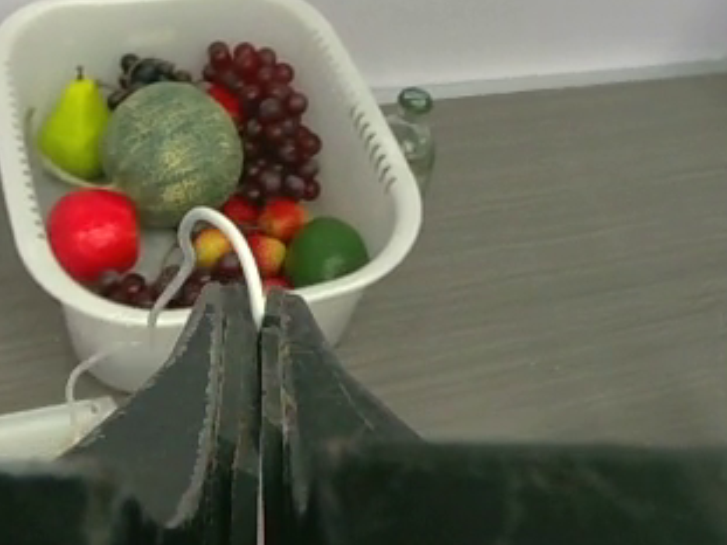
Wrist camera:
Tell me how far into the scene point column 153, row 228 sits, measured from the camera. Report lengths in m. 0.752 metres
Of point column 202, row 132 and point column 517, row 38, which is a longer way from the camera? point column 517, row 38
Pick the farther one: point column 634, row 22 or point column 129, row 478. point column 634, row 22
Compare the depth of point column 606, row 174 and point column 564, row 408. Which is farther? point column 606, row 174
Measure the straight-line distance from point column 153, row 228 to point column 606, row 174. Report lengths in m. 0.473 metres
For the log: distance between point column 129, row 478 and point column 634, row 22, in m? 1.054 metres
